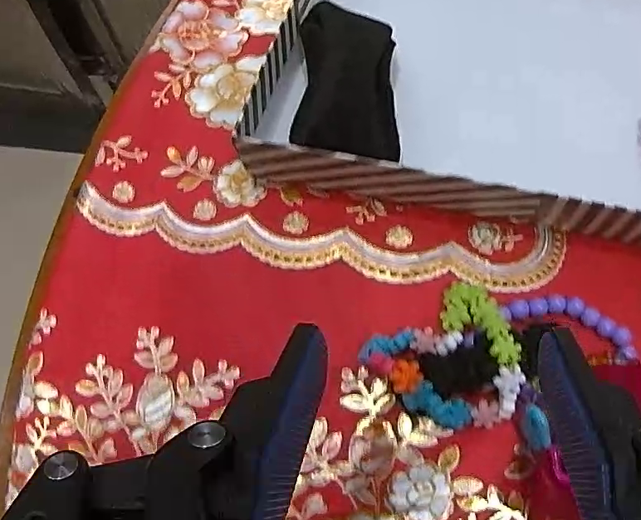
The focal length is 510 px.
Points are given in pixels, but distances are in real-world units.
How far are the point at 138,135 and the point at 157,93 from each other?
0.031m

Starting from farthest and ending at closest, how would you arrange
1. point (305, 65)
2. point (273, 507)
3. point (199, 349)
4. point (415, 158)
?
point (305, 65) → point (415, 158) → point (199, 349) → point (273, 507)

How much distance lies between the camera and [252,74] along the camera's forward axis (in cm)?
29.8

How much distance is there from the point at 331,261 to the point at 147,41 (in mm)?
208

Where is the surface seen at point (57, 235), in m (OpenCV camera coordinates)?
(-0.150, -0.011, 0.262)

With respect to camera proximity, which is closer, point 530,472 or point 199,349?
point 530,472

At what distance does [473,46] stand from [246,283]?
0.195 meters

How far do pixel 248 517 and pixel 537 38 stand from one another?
315 mm

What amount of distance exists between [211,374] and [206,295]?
3.9cm

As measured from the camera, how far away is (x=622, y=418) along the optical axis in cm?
7.7

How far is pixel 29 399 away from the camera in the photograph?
0.744 ft

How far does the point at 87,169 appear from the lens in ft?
0.883

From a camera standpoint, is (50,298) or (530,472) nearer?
(530,472)

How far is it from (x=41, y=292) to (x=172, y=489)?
0.710ft

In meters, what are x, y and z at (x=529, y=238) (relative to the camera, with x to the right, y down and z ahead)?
(0.102, -0.010, 0.237)

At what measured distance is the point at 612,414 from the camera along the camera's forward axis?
0.079 meters

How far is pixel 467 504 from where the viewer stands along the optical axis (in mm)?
196

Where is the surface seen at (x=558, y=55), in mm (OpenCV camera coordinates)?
(145, -129, 277)

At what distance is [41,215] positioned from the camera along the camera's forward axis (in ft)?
4.240

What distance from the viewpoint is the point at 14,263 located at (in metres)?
1.252

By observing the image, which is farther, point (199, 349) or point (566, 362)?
point (199, 349)

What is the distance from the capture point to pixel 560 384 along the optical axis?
0.097 m

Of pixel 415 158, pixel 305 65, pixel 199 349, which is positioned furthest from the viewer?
pixel 305 65
